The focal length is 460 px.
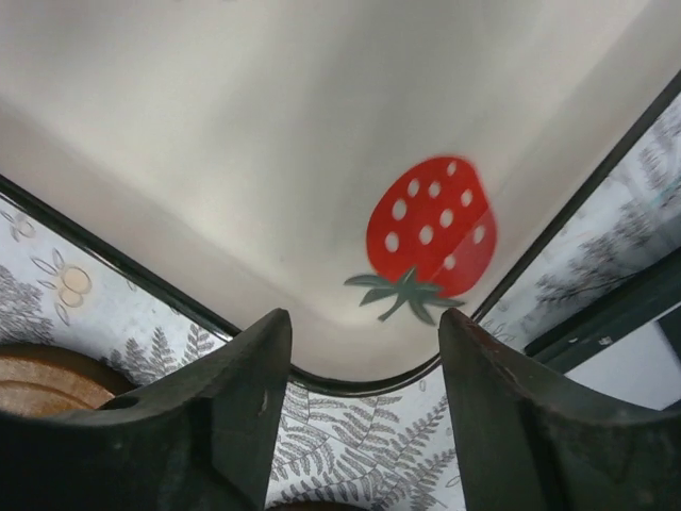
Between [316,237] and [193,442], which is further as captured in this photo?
[316,237]

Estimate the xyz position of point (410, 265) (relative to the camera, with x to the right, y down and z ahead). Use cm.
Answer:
(2.6, 0.4, 17.1)

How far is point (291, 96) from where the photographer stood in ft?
0.512

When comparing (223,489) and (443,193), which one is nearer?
(223,489)

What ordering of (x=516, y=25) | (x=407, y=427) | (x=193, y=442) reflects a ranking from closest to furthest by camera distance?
(x=193, y=442)
(x=516, y=25)
(x=407, y=427)

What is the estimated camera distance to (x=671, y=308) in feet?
0.511

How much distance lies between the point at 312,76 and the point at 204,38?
0.119ft

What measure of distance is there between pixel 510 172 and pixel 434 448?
4.73 inches

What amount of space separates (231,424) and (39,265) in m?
0.130

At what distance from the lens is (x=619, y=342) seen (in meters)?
0.159

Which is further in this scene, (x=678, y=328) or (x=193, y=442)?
(x=678, y=328)

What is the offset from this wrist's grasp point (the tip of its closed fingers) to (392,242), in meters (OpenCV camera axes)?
(0.011, -0.025, 0.021)

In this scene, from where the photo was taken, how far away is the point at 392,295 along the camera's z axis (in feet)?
0.576

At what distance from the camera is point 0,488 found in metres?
0.039

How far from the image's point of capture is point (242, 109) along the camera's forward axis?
0.158m

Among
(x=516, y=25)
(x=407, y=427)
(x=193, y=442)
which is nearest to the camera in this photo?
(x=193, y=442)

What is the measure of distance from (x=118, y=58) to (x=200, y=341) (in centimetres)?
10.4

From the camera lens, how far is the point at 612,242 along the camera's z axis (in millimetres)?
170

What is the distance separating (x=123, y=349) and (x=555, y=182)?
177 millimetres

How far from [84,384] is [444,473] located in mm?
152

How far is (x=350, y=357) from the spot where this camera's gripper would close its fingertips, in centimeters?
4.1

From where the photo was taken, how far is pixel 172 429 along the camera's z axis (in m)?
0.063

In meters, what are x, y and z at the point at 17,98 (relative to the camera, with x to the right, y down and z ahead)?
(-0.108, -0.053, 0.160)

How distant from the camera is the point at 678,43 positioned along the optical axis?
150 millimetres

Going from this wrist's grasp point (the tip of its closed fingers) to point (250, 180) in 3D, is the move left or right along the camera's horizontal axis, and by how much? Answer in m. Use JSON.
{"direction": "left", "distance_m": 0.040}

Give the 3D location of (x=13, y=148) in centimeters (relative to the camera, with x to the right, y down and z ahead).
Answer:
(-11.3, -3.7, 16.5)

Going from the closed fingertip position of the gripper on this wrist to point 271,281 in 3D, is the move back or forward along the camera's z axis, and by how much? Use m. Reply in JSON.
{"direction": "forward", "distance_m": 0.027}
